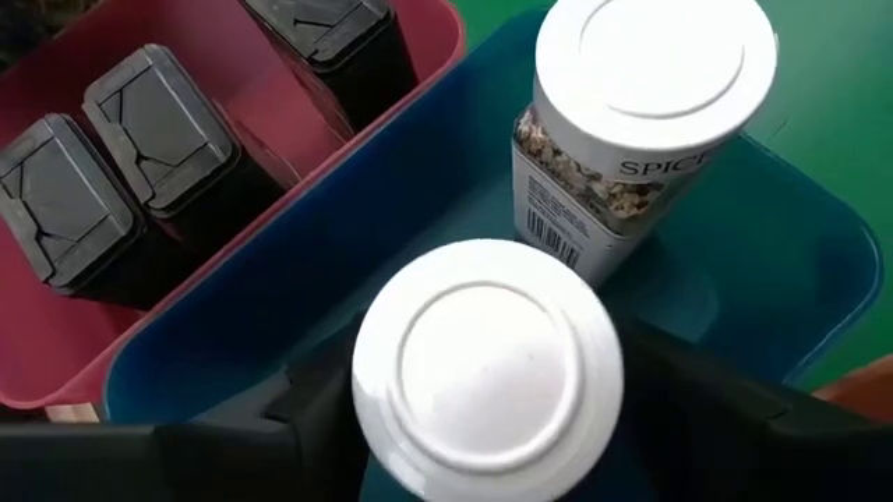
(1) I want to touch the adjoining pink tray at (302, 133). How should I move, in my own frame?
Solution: 8.5cm left / 3.6cm up / 13.6cm forward
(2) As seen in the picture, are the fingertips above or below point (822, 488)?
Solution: above
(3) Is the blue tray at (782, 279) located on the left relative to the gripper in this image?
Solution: no
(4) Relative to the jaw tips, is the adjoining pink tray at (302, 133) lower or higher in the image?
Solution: higher
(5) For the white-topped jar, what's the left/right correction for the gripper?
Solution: 0.4cm left
